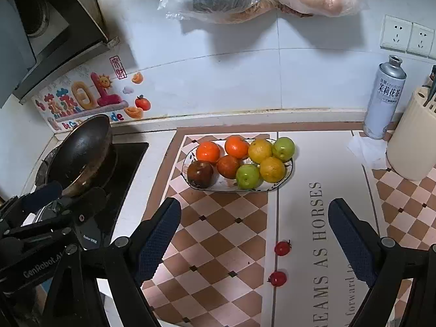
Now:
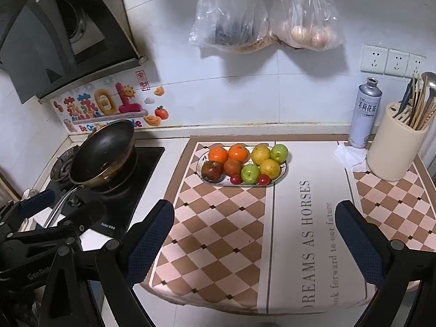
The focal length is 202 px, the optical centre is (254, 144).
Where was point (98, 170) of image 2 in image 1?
[76, 174]
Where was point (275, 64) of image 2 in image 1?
[275, 37]
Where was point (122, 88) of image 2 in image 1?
[98, 78]
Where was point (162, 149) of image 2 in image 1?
[145, 145]
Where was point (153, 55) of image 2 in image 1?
[126, 35]
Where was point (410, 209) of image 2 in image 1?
[435, 213]
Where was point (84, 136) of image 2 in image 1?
[67, 134]
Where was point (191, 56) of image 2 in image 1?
[170, 33]
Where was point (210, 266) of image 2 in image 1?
[202, 292]
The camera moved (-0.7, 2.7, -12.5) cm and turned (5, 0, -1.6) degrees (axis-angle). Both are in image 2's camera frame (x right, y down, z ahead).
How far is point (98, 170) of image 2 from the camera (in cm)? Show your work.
Match in image 1: (76, 174)
Lens distortion: too large to triangulate
Depth ≈ 58.7 cm
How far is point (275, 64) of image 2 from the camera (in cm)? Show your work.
Match in image 1: (275, 37)
Lens distortion: too large to triangulate
Depth ≈ 56.7 cm
